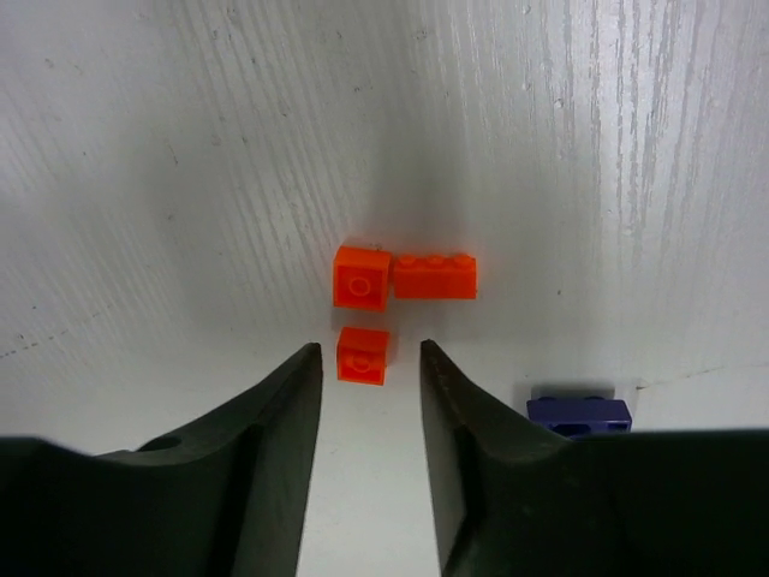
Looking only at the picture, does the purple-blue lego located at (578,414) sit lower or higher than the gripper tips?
lower

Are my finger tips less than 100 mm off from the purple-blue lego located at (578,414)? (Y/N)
Y

